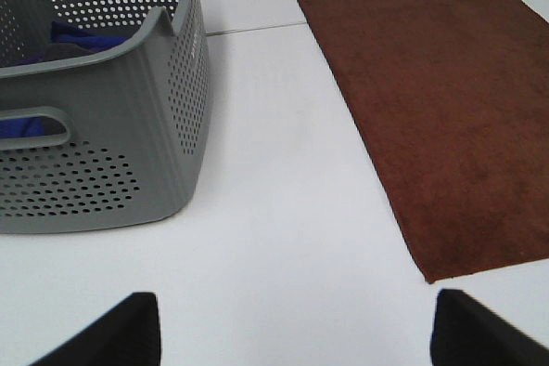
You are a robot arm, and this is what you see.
The basket at (x=128, y=104) closer than 20 cm to the fingertips?
no
